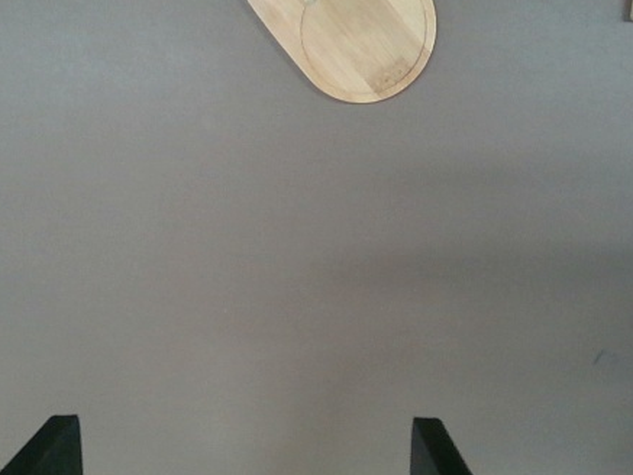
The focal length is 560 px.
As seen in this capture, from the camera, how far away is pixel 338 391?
636mm

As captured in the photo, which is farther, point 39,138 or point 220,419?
point 220,419

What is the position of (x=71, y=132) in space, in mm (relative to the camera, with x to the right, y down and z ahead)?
(-250, -107, 557)

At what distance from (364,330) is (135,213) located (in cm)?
27.6

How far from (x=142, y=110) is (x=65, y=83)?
8.1cm

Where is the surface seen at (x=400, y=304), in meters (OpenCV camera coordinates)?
(0.090, 0.073, 0.614)

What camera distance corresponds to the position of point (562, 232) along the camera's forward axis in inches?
23.68

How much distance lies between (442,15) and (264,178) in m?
0.23

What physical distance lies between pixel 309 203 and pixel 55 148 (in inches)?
10.51

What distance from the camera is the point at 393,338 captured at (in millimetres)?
623

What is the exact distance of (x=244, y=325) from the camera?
2.010ft

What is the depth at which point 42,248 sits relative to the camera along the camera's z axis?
0.58m

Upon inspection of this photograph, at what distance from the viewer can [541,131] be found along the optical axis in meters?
0.58

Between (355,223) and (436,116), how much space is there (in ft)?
0.44

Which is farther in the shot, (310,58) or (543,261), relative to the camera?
(543,261)

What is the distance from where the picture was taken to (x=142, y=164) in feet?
1.86

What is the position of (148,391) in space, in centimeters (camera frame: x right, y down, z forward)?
(-19.2, 17.6, 62.7)

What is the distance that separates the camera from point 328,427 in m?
0.65

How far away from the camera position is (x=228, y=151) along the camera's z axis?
568 mm

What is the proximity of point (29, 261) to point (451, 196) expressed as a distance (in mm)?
453
